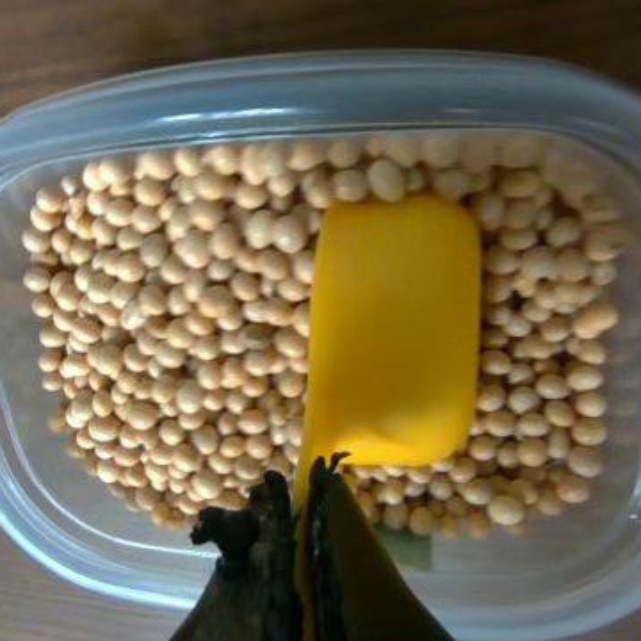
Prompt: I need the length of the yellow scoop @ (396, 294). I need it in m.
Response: 0.053 meters

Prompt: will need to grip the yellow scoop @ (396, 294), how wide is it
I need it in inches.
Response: 1.3 inches

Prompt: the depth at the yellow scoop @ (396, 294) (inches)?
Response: 4.5 inches

